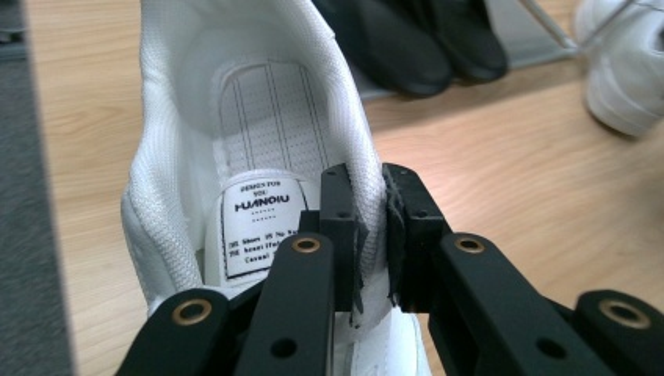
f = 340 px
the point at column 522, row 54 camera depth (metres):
0.45
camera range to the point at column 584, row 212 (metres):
0.35
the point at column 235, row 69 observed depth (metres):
0.18
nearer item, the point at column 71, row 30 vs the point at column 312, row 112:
point at column 312, row 112
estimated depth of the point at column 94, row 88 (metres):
0.28
